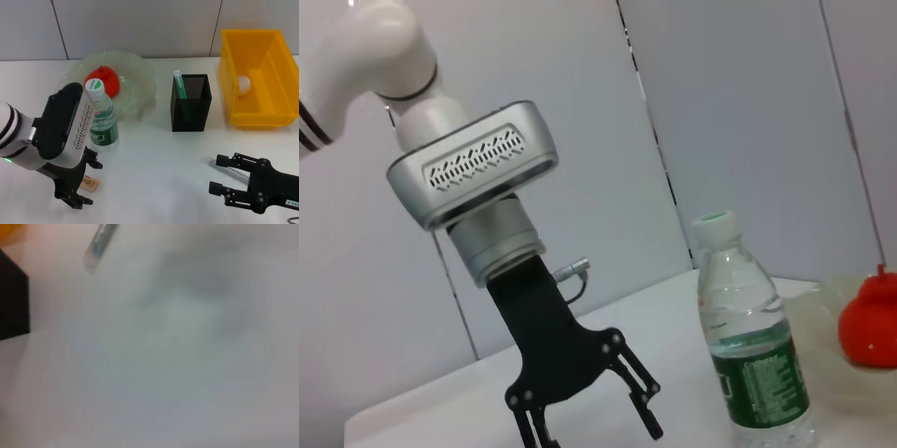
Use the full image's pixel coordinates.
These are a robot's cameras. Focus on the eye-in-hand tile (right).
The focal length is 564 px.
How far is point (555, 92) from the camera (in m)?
0.913
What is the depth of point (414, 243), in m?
0.840
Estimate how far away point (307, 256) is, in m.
0.791
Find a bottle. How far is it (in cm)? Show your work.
Position in the image: (751, 373)
Endpoints: (707, 346), (789, 323)
Size in pixels = √((789 − 707)² + (346 − 323)²) = 85 px
Real size ≈ 5.9 cm
Distance = focal length × real size ÷ size in pixels = 564 × 5.9 ÷ 85 = 39.1 cm
